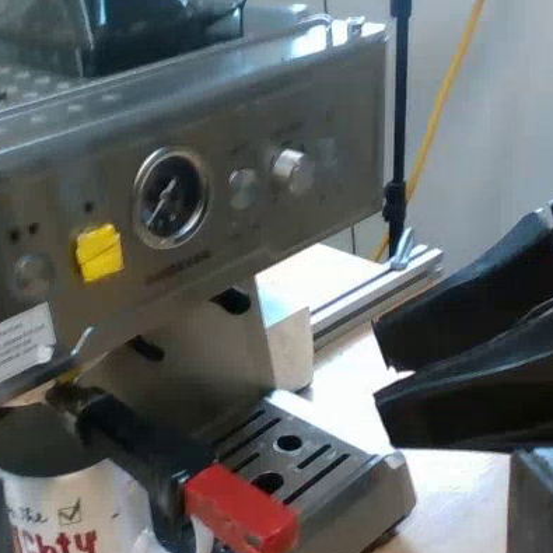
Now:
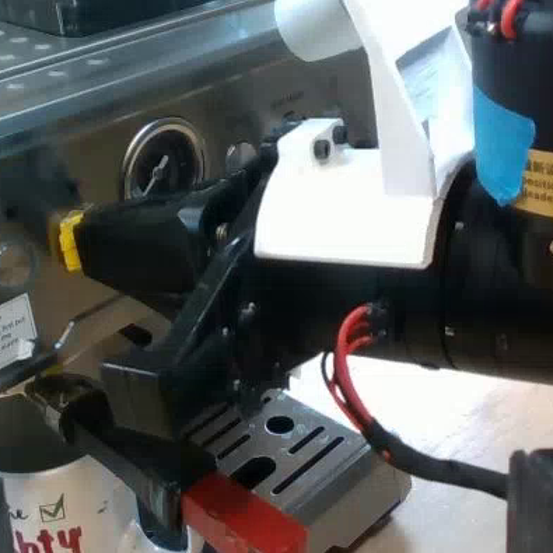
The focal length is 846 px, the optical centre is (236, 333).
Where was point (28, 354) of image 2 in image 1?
[47, 359]
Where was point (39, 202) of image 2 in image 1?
[59, 219]
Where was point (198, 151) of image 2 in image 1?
[202, 176]
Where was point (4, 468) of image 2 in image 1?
[25, 472]
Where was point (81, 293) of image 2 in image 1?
[96, 303]
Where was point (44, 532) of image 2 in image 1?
[61, 535]
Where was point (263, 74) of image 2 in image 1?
[263, 108]
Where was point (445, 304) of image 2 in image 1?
moved
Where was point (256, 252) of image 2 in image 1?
moved
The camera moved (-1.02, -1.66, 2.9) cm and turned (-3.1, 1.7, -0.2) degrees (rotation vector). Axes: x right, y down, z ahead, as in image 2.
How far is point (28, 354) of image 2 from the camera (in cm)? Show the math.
In image 1: (47, 359)
Lens distortion: small
With the camera's turn undone = (47, 359) rotated by (3.1, -1.7, 0.2) degrees = (20, 313)
Shift in y = 313 − 354 = -41 px
Pixels from centre = 313 − 333 = -20 px
Depth = (focal length × move down − pixels from centre × move ahead) ÷ shift = (846 × (-1.66) − (-20) × 2.9) ÷ (-41) = (-1404.36 − (-58)) ÷ (-41) = -1346.36 ÷ (-41) = 32.8 cm
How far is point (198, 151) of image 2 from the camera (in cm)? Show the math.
In image 1: (202, 176)
Lens distortion: small
With the camera's turn undone = (202, 176) rotated by (3.1, -1.7, 0.2) degrees = (177, 128)
Shift in y = 128 − 151 = -23 px
Pixels from centre = 128 − 333 = -205 px
Depth = (focal length × move down − pixels from centre × move ahead) ÷ shift = (846 × (-1.66) − (-205) × 2.9) ÷ (-23) = (-1404.36 − (-594.5)) ÷ (-23) = -809.86 ÷ (-23) = 35.2 cm
